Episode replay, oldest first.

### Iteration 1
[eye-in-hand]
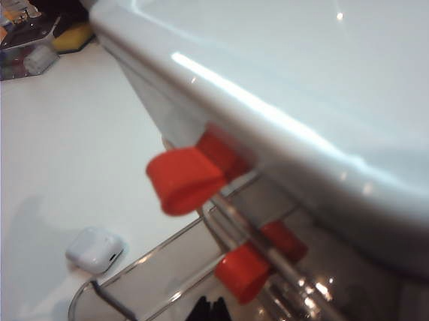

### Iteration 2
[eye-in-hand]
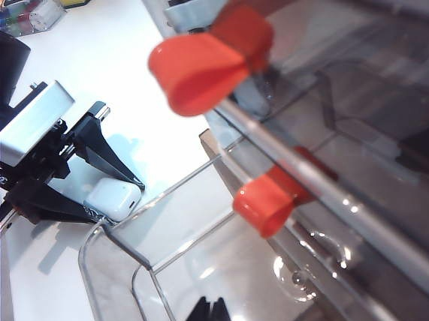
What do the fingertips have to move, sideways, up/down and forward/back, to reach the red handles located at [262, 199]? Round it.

1 inch right / 1 inch up / 1 inch forward

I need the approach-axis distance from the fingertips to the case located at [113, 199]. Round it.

about 9 inches

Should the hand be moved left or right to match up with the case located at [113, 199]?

left

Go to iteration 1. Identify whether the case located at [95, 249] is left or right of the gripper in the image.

left

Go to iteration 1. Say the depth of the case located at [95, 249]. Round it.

about 14 inches

